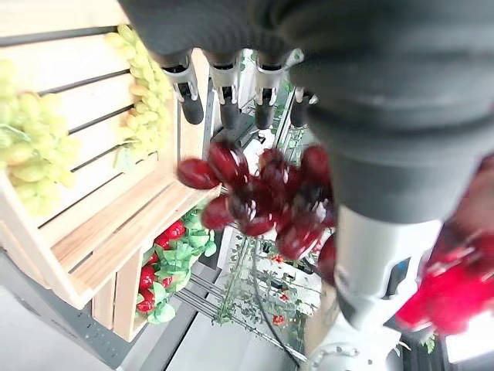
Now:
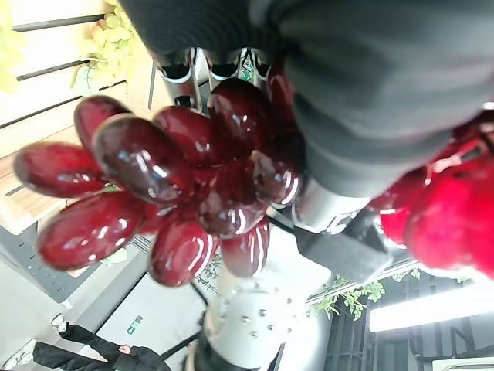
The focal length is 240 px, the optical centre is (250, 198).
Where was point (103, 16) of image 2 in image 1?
[133, 105]
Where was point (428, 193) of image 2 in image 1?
moved
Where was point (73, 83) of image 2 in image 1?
[115, 164]
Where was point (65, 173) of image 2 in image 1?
moved
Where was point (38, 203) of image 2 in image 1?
[96, 275]
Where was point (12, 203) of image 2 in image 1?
[75, 280]
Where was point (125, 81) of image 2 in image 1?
[156, 151]
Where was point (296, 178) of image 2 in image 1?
moved
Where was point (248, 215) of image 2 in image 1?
moved
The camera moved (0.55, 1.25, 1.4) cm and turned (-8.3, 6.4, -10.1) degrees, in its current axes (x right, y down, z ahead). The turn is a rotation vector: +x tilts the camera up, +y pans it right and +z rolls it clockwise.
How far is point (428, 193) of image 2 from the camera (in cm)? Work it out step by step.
Match in image 1: it moved, so can't triangulate
Depth by eye ≈ 8.6 cm
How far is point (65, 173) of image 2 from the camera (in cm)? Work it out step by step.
Match in image 1: it moved, so can't triangulate
Depth by eye ≈ 9.2 cm
